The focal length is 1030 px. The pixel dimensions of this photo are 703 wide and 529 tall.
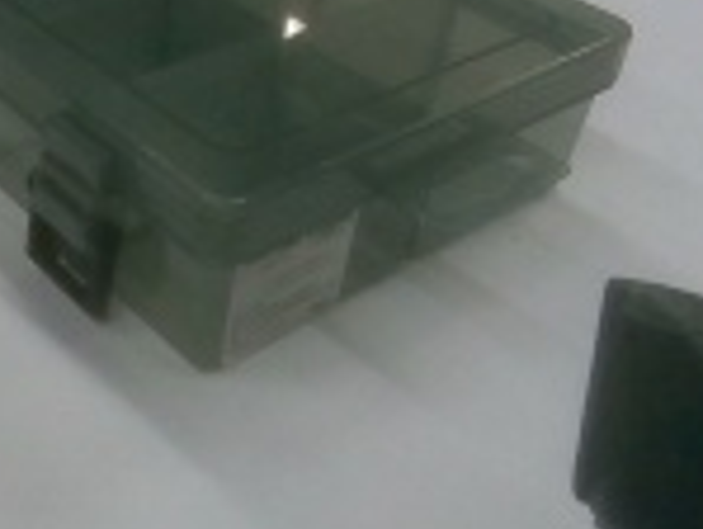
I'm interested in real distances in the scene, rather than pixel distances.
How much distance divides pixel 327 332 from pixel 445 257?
0.147 ft

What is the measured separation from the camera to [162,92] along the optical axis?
0.221m

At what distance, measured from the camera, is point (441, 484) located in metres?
0.210

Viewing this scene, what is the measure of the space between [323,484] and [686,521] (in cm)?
11.7

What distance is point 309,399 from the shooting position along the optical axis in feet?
0.721

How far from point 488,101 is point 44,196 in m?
0.097

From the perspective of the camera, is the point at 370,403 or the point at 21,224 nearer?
the point at 370,403

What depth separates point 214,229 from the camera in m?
0.189

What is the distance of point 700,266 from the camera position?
28.3 centimetres

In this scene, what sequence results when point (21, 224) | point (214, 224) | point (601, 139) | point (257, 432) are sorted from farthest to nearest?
point (601, 139) > point (21, 224) > point (257, 432) > point (214, 224)

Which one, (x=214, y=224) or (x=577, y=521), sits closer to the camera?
(x=214, y=224)

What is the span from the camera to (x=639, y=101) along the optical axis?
34.5 cm

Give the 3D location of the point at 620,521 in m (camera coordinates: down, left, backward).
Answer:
(0.024, -0.024, -0.102)

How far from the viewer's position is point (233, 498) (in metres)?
0.196

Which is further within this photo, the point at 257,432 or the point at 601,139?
the point at 601,139

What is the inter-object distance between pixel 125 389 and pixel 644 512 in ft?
0.439

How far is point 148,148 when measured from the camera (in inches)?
7.77

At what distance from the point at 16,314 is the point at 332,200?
0.076 m

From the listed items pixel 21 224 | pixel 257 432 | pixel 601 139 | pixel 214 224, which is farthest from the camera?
pixel 601 139

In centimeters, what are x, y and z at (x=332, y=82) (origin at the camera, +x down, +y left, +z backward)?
(-4.2, 0.5, -24.3)

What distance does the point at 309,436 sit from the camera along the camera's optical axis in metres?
0.212

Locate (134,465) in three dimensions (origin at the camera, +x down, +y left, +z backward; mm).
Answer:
(39, 42, -197)
